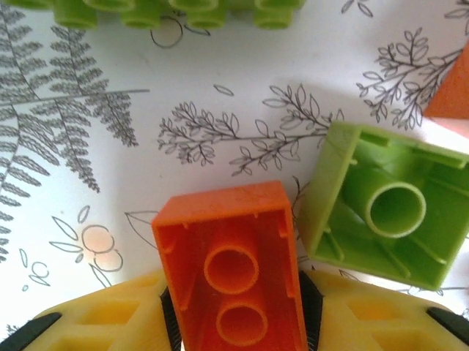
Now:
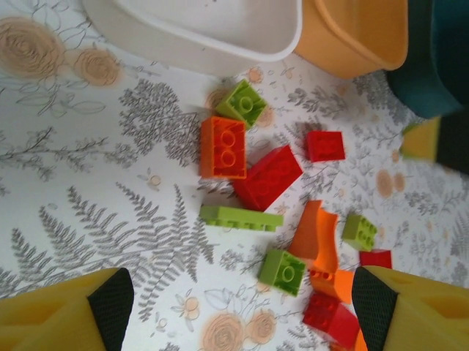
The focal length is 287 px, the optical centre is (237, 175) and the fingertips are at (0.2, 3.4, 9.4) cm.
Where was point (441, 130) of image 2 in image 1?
out of view
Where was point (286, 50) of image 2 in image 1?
out of view
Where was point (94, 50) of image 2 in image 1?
out of view
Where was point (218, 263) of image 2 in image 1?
[152, 144]
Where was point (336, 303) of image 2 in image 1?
out of view
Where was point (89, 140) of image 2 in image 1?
out of view
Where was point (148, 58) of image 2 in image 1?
out of view
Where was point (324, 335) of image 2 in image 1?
out of view
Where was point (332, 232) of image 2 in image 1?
out of view
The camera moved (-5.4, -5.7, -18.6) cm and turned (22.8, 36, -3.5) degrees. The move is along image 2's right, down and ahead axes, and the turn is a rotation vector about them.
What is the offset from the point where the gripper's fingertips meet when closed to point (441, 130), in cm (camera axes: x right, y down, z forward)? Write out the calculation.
Match in image 1: out of view, so can't triangulate
Depth ≈ 20.3 cm
Right of the camera ≈ 14.7 cm
Down from the camera ≈ -3.3 cm
From the fingertips = (right, down, depth) − fingertips = (14.7, -3.3, 20.3) − (0.2, 3.4, 9.4) = (14.5, -6.7, 10.9) cm
If I closed now, would that point be between the fingertips? no
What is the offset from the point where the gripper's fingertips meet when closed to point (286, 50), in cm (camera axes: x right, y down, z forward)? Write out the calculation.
Match in image 1: out of view, so can't triangulate
Depth ≈ 21.5 cm
Right of the camera ≈ 3.8 cm
Down from the camera ≈ -9.5 cm
From the fingertips = (right, down, depth) − fingertips = (3.8, -9.5, 21.5) − (0.2, 3.4, 9.4) = (3.6, -12.9, 12.1) cm
If I closed now, would that point be between the fingertips? no
